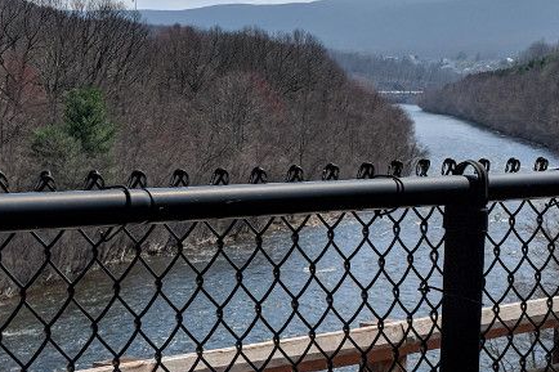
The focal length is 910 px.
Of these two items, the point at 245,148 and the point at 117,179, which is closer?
the point at 117,179

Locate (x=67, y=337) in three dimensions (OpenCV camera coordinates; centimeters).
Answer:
(-452, 324, 1917)

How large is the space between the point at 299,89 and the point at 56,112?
1321 inches

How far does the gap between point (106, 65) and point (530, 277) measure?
1705 inches

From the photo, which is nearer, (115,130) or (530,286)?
(530,286)

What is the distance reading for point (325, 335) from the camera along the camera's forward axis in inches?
128

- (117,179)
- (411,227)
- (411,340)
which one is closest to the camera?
(411,340)

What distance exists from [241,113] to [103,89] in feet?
32.5

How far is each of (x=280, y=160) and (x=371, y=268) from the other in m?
35.2

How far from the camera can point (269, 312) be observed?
65.2 ft

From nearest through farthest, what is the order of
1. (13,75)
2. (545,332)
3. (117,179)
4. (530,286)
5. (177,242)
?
(177,242), (545,332), (530,286), (117,179), (13,75)

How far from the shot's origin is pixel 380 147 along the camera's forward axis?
65.3m

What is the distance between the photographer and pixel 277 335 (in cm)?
192

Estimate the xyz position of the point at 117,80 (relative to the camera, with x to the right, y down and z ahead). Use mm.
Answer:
(-10359, -6765, 57366)

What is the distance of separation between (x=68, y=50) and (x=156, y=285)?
56.8 m

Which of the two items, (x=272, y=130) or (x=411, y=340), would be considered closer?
(x=411, y=340)

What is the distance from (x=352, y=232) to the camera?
2996 centimetres

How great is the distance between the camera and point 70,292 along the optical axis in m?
1.55

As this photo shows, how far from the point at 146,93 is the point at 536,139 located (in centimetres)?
3364

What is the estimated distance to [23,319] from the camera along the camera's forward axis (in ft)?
73.2

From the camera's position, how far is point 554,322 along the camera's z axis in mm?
3612

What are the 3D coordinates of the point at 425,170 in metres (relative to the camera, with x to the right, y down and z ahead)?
(0.37, -0.04, 2.37)

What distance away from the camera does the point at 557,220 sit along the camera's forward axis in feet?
79.9
